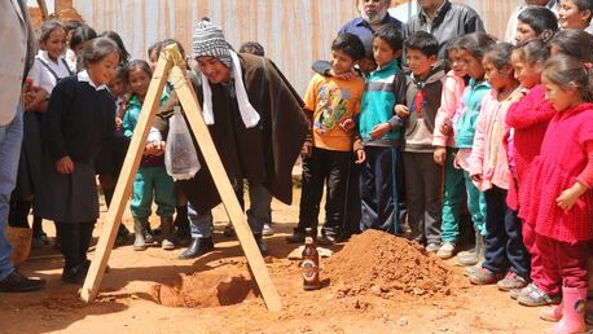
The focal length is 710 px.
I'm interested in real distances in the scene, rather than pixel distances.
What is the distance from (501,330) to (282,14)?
6.83 metres

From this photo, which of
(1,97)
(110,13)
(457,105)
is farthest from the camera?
(110,13)

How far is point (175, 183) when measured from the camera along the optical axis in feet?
19.2

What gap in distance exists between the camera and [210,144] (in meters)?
4.27

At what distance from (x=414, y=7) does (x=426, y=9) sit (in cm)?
510

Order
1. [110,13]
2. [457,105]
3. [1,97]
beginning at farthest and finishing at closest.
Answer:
[110,13]
[457,105]
[1,97]

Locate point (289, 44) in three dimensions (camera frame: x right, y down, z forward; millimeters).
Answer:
(-100, -1702, 9921)

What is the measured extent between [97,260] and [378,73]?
261cm

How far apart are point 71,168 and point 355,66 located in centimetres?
248

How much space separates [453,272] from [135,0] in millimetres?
6304

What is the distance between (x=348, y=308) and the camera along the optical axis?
4.11 meters

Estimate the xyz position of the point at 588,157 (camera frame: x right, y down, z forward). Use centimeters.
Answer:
(147, -5, 367)

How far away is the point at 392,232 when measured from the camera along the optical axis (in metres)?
5.71

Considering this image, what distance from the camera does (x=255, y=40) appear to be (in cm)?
978

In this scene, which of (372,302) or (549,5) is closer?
(372,302)

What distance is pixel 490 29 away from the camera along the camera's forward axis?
34.5 ft

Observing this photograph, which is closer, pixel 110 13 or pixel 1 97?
pixel 1 97

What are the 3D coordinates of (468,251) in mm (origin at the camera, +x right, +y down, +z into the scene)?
(1245, 616, 5258)

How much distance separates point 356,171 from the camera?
590 centimetres

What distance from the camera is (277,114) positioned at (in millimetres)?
5510

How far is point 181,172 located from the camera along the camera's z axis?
499 centimetres

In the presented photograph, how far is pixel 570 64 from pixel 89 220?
3090 millimetres

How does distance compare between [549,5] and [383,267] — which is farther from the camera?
[549,5]
